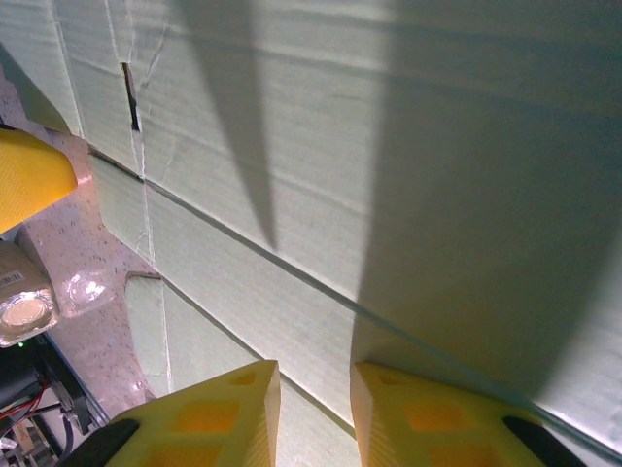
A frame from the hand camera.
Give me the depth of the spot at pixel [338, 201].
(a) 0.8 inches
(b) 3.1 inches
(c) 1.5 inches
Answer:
(b) 3.1 inches
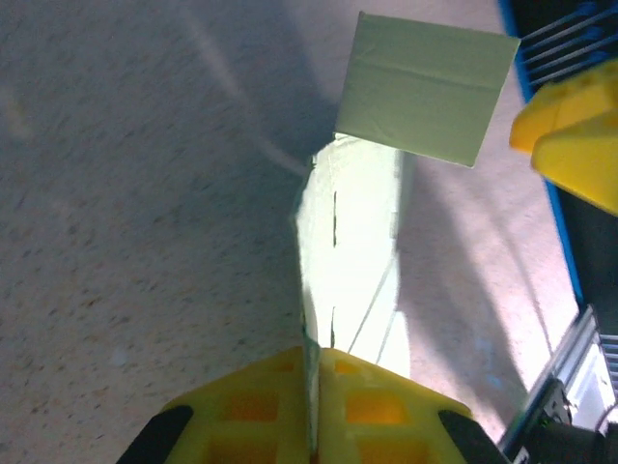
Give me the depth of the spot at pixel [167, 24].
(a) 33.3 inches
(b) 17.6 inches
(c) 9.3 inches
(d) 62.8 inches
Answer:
(c) 9.3 inches
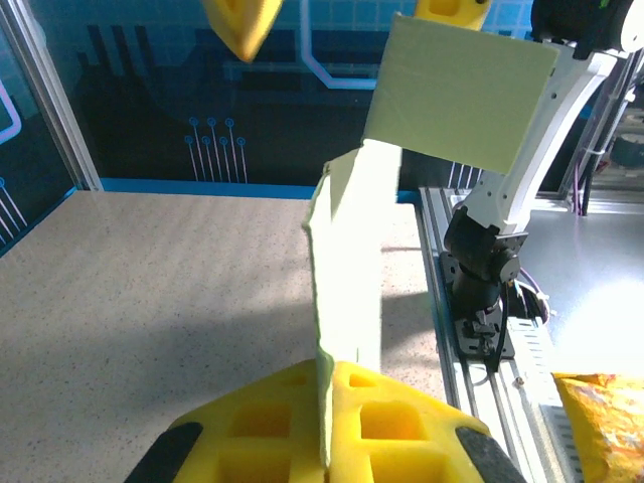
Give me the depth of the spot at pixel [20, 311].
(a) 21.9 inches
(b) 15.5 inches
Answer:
(a) 21.9 inches
